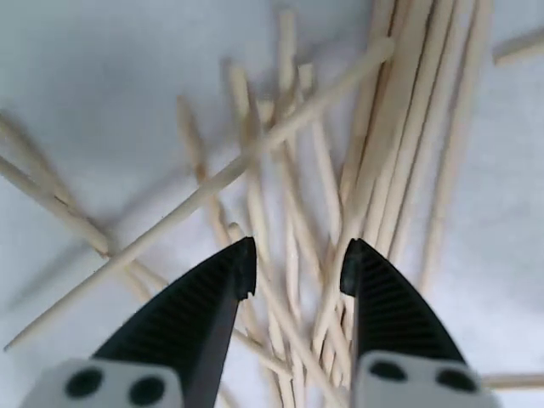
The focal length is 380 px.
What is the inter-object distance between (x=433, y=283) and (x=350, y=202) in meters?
0.059

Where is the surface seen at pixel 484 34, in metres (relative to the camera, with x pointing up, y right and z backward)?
(0.055, 0.073, -0.129)

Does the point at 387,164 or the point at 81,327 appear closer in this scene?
the point at 387,164

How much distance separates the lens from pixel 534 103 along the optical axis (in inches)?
5.40

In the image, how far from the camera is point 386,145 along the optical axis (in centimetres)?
14.2

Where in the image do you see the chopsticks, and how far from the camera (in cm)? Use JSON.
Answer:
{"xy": [382, 170], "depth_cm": 14.5}

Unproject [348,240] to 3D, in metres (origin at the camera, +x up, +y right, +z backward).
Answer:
(-0.017, 0.033, -0.156)

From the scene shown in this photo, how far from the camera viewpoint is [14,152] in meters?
0.146

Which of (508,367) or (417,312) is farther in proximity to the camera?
(508,367)

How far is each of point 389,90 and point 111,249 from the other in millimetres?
125

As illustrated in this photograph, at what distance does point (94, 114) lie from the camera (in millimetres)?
141

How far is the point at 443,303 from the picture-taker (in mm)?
177

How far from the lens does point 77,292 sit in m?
0.171

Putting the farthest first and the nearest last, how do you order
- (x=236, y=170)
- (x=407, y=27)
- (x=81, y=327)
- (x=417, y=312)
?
(x=81, y=327) → (x=236, y=170) → (x=407, y=27) → (x=417, y=312)

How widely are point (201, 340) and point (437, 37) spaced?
0.386ft

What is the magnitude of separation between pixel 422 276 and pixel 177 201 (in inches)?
4.34

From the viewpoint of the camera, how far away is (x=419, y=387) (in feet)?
0.236

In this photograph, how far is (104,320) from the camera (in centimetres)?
18.0
